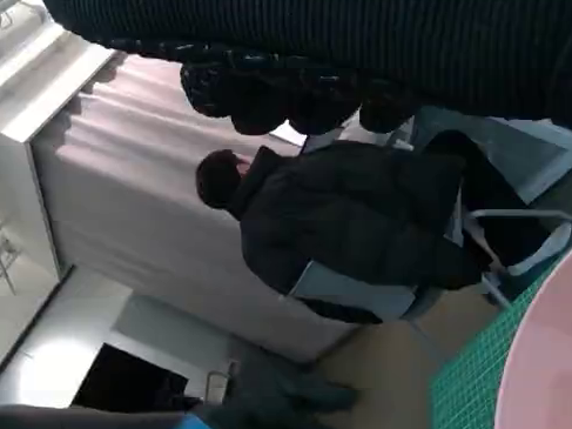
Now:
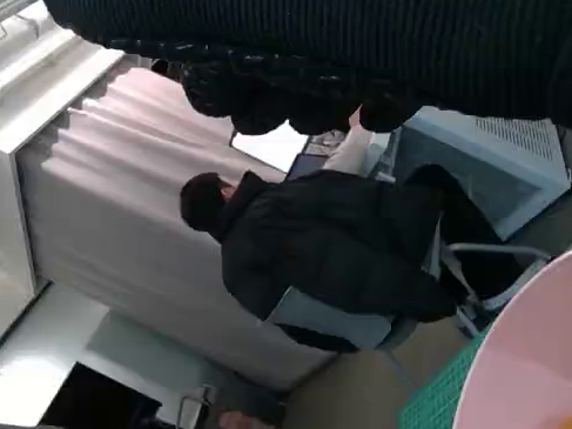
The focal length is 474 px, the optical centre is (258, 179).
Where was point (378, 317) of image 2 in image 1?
[401, 288]
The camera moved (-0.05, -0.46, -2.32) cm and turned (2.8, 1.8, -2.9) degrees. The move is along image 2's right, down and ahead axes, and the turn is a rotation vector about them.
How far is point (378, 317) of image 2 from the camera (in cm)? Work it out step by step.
Match in image 1: (401, 288)
Lens distortion: small
Corrected for the turn = (401, 288) rotated by (-2.8, -1.8, 2.9) degrees = (380, 318)
Disparity in x = 380 - 378 = 2 px, too small to triangulate
Depth ≈ 140.8 cm
